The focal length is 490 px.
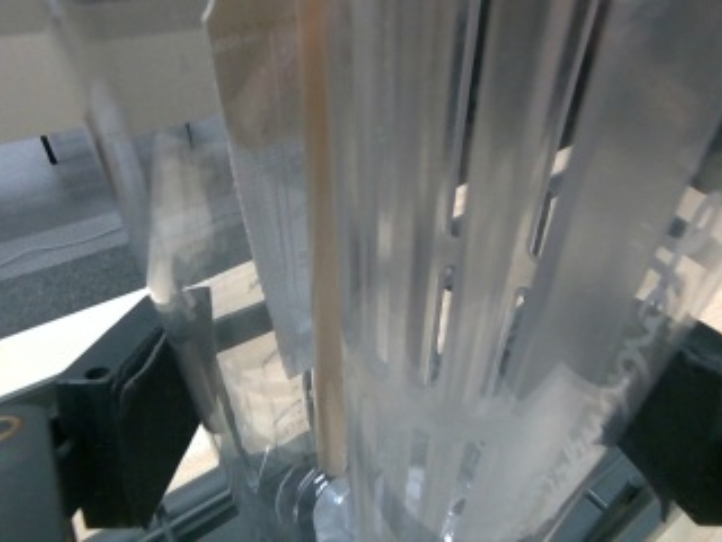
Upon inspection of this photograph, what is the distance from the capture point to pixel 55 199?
1569mm

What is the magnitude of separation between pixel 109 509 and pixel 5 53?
1.38m

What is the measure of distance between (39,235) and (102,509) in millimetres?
1632

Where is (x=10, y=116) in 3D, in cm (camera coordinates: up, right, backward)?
(37.7, -85.4, -116.6)

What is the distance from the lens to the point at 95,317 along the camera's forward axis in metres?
0.27

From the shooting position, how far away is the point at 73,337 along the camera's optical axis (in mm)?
260

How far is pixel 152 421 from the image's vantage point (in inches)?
2.83

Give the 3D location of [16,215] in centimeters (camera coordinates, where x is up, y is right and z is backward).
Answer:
(17.3, -107.1, -149.4)

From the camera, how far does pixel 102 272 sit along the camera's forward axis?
51.24 inches

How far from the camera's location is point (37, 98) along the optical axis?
3.842ft

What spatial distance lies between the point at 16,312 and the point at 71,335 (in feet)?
3.77

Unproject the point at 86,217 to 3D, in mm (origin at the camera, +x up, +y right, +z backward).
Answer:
(165, -851, -1497)

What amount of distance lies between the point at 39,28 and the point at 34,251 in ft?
1.96

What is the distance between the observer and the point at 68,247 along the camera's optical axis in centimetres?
138.2

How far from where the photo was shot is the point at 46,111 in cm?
120.0

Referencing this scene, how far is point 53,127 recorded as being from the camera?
1.23 meters
